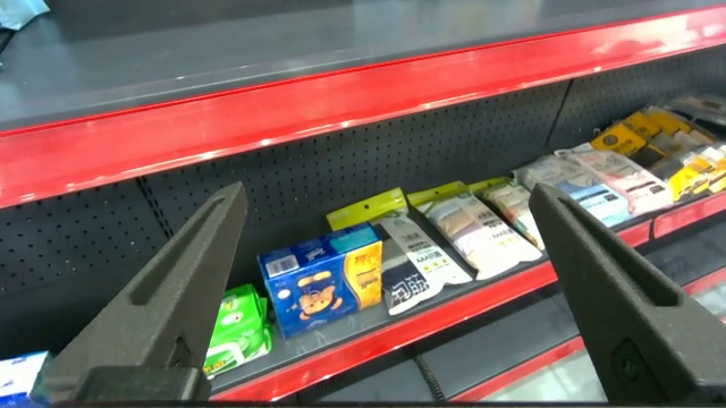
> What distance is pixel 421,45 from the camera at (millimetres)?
280 mm.
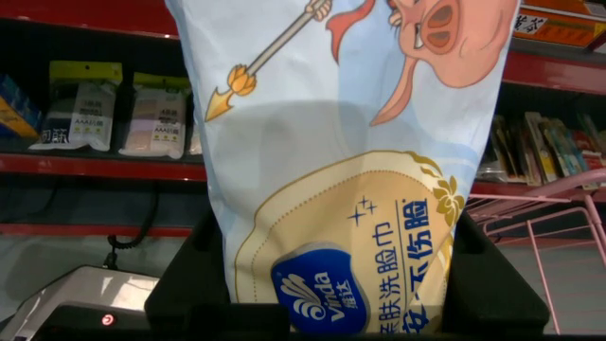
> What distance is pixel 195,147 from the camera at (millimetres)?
684 mm.
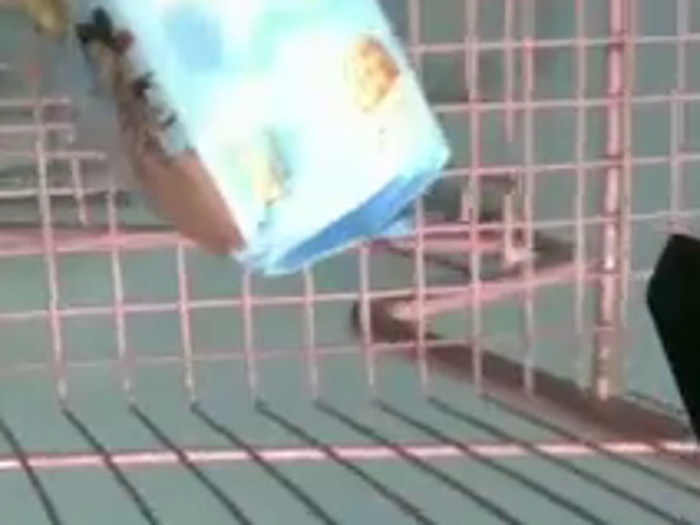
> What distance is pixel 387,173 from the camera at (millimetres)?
323 mm.
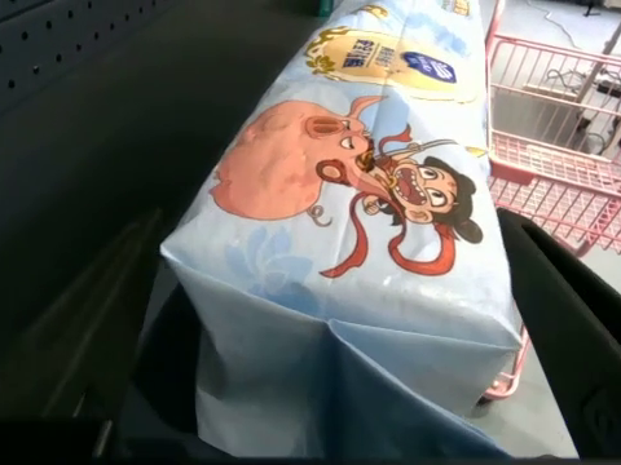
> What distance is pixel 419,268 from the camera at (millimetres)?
80 mm.
